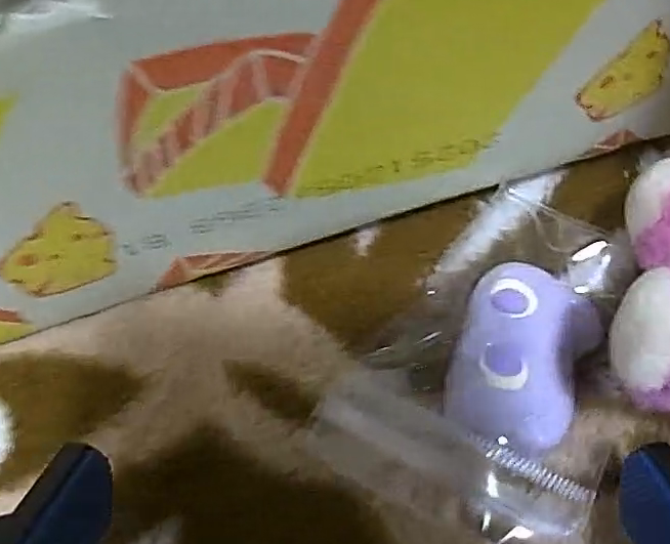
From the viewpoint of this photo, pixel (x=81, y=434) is 13 centimetres away.
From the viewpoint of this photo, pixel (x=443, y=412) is 13 centimetres away.
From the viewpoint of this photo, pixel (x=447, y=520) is 12 centimetres away.
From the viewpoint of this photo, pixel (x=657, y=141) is 15 centimetres away.
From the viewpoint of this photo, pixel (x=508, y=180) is 15 centimetres away.
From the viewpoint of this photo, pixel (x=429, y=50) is 10 centimetres away.
